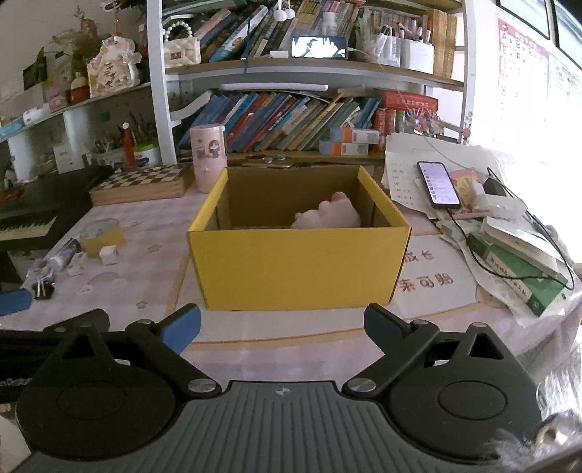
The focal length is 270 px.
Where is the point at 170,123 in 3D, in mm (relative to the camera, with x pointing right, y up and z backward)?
(-317, 338, -683)

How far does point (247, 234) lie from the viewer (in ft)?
0.89

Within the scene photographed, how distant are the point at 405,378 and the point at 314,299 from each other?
0.884ft

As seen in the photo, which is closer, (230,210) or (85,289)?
(85,289)

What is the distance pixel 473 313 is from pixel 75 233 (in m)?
0.80

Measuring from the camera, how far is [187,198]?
633 millimetres

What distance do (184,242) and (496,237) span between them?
57.1cm

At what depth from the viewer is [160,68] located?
58.2 centimetres

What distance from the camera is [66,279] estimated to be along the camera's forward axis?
1.235 feet

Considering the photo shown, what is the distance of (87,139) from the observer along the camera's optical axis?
0.81 meters

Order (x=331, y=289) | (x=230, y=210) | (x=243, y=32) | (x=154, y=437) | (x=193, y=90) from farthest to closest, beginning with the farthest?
(x=193, y=90) > (x=243, y=32) > (x=230, y=210) > (x=331, y=289) > (x=154, y=437)

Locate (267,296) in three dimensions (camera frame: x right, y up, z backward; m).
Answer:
(-0.016, -0.065, -0.319)

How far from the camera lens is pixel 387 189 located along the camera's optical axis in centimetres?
60.9

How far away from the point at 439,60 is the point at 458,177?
43.7 centimetres

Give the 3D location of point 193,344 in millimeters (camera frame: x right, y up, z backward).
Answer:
(-102, -120, -292)

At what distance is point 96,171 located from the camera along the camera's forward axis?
70.3 cm

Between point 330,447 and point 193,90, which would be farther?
point 193,90

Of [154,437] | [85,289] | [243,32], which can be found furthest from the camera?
[243,32]

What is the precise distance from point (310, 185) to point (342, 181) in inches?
2.22

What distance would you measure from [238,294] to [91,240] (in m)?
0.32

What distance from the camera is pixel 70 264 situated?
0.39 m

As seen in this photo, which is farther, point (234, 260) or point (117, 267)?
point (117, 267)

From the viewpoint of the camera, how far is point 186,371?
62mm
